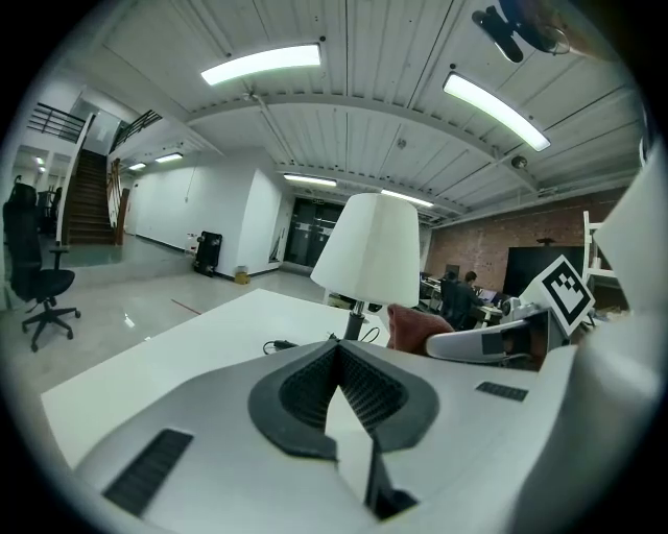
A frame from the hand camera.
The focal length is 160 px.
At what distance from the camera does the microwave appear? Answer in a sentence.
I don't see a microwave.
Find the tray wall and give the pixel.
I can't tell, because I don't see any tray wall.
